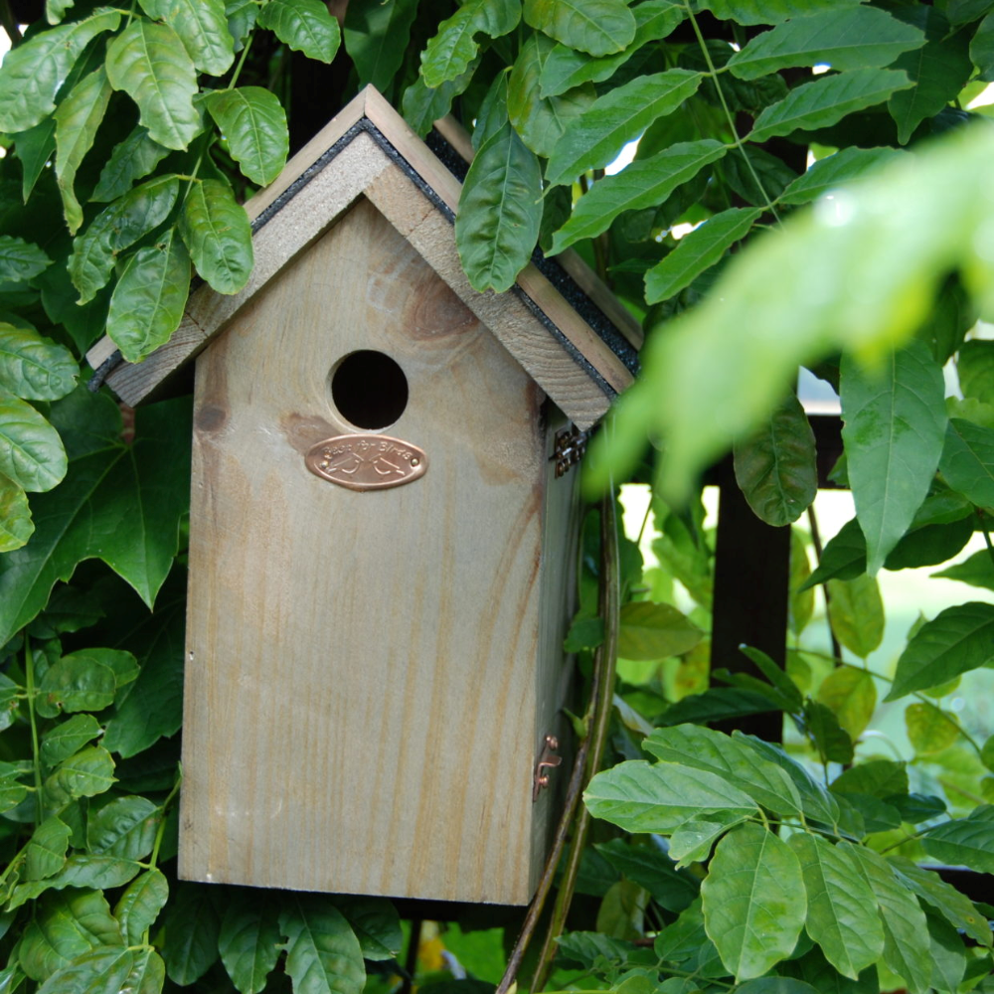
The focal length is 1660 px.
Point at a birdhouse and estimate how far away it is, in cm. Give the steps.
Location: (377, 537)
Endpoints: (371, 889), (389, 107)
Size in pixels = sqrt((389 - 371)^2 + (889 - 107)^2) = 782 px
Real size: about 29.1 cm
Depth = focal length * real size / size in pixels = 1660 * 29.1 / 782 = 61.8 cm
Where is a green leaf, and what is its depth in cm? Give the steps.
Location: (892, 441)
Endpoints: (874, 575), (902, 350)
Size in pixels = sqrt((902 - 874)^2 + (575 - 350)^2) = 227 px
Real size: about 6.8 cm
Depth = focal length * real size / size in pixels = 1660 * 6.8 / 227 = 49.7 cm
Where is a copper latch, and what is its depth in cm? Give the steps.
Location: (545, 765)
Endpoints: (533, 801), (555, 737)
Size in pixels = sqrt((555 - 533)^2 + (801 - 737)^2) = 68 px
Real size: about 2.6 cm
Depth = focal length * real size / size in pixels = 1660 * 2.6 / 68 = 63.5 cm
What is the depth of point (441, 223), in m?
0.59
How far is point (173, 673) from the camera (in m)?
0.69
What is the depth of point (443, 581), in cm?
61.3
